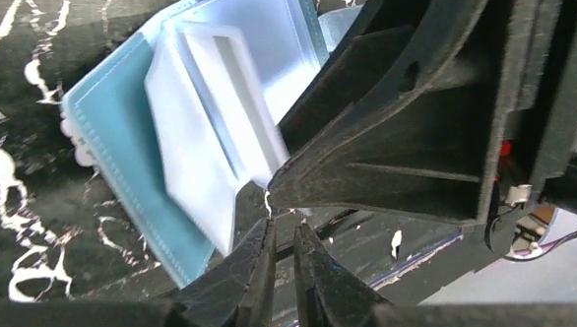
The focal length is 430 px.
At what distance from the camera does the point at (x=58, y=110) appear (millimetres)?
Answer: 189 mm, roughly.
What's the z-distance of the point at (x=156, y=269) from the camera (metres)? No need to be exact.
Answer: I'd estimate 0.24 m.
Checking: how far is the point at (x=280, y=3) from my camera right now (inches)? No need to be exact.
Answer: 9 in or so.
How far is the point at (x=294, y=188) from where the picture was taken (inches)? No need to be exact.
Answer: It's about 7 in away.
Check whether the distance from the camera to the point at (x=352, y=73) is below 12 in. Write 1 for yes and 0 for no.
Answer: 1
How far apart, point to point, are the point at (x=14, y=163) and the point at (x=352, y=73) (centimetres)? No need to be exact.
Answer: ~15 cm
